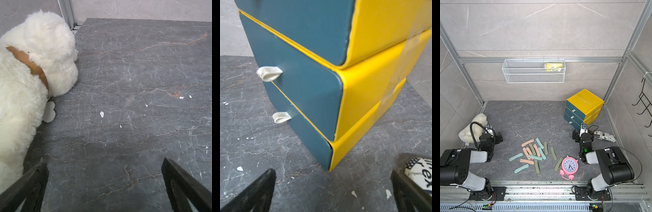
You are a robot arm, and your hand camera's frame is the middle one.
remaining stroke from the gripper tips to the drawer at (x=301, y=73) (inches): 1.5
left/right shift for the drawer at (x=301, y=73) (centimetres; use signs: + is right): -3.0
